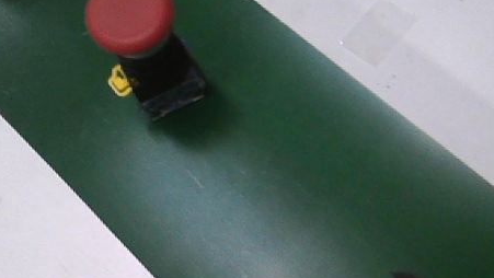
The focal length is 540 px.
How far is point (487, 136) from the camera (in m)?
0.34
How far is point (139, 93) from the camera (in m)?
0.26
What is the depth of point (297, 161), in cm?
27.7
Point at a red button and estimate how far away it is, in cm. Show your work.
Pixel: (131, 6)
Endpoints: (85, 14), (173, 14)
Span in the image = 173 - 85 = 88 px
Physical span: about 3.4 cm
Distance from the camera = focal length * physical span / span in the image = 540 * 3.4 / 88 = 20.9 cm
